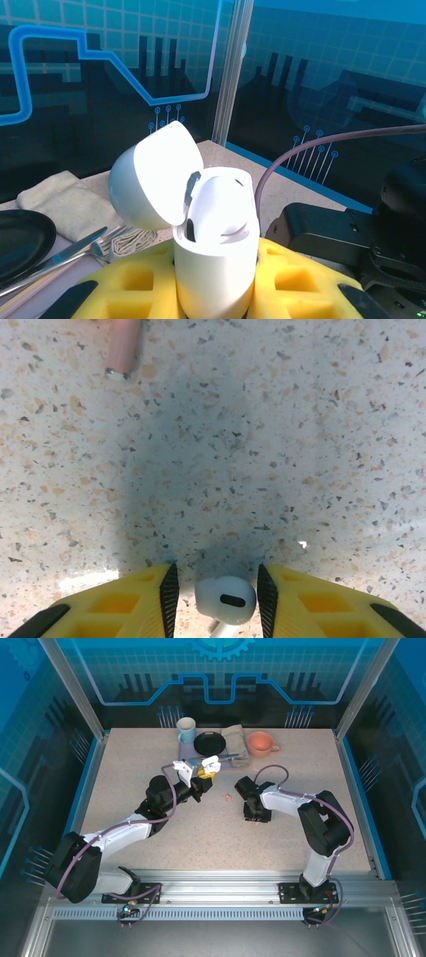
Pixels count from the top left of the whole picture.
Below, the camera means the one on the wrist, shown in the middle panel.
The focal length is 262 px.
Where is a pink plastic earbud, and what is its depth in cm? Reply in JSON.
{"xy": [123, 346], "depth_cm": 7.0}
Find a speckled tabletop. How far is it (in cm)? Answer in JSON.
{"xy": [280, 451], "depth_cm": 8.5}
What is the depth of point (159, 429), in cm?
8.1
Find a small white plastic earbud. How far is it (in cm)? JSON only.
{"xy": [225, 599], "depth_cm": 8.4}
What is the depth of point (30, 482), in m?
0.082
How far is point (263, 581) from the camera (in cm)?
8.4
